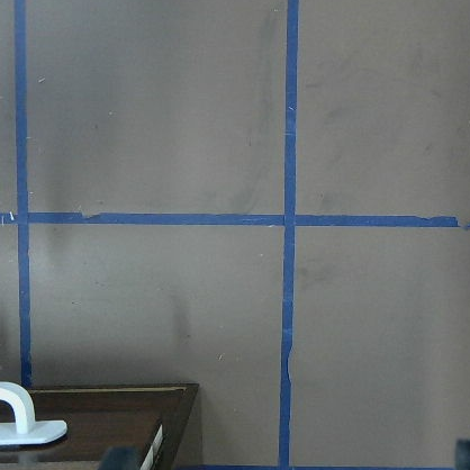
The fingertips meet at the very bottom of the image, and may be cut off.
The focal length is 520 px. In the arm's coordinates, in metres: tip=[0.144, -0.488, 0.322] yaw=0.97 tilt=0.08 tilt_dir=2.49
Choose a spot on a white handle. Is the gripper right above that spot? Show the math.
White handle: at (6, 391)
Going straight down, the gripper lands at: (269, 318)
Error right in the picture ≈ -0.185 m
Error up in the picture ≈ -0.030 m
Picture right, in the arm's axes = (cos(yaw), sin(yaw)) = (cos(0.97), sin(0.97)) = (0.565, 0.825)
Picture up, in the arm's axes = (-sin(yaw), cos(yaw)) = (-0.825, 0.565)
Move = error right * picture right + error up * picture up = -0.185 * (0.565, 0.825) + (-0.030) * (-0.825, 0.565) = (-0.080, -0.170) m
Target = tip + move = (0.144, -0.488) + (-0.080, -0.170) = (0.064, -0.658) m
Length of the move = sqrt((-0.080)^2 + (-0.170)^2) = 0.188 m
Lined up (within 0.02 m)? 0.188 >= 0.02, so no
